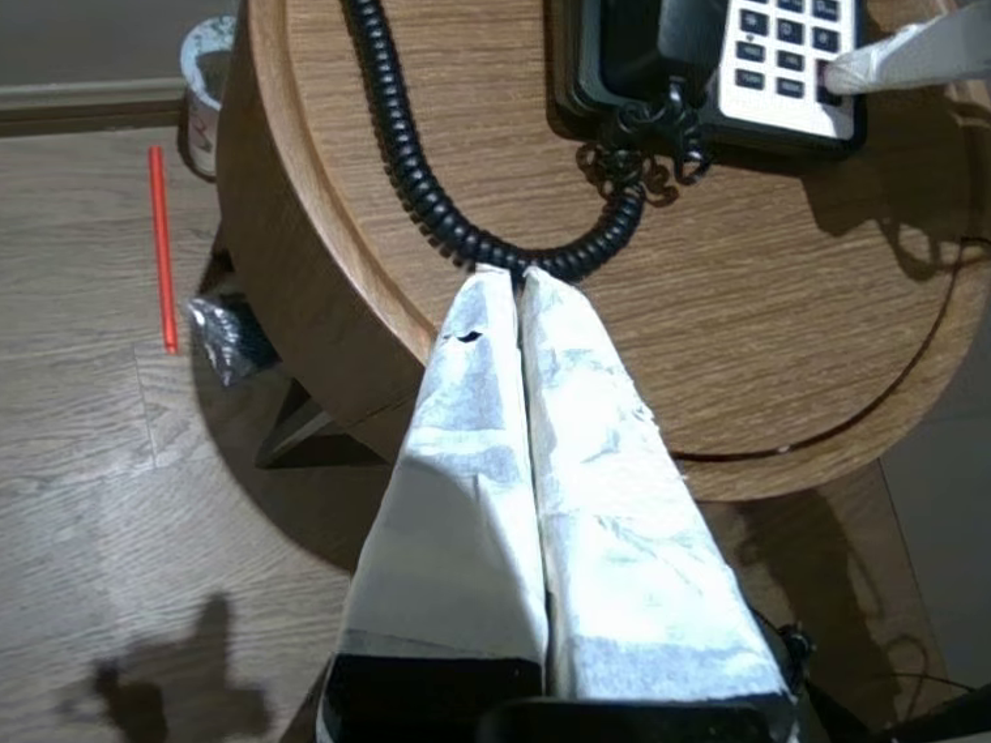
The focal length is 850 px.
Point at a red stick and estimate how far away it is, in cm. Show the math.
Position in the image: (157, 162)
Endpoints: (154, 146), (171, 352)
Size in pixels = sqrt((171 - 154)^2 + (352 - 146)^2) = 207 px
Actual size: about 23.4 cm
Depth = focal length * actual size / size in pixels = 850 * 23.4 / 207 = 96.1 cm
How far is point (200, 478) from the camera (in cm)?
86.6
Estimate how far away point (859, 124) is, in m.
0.40
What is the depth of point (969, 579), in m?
1.02
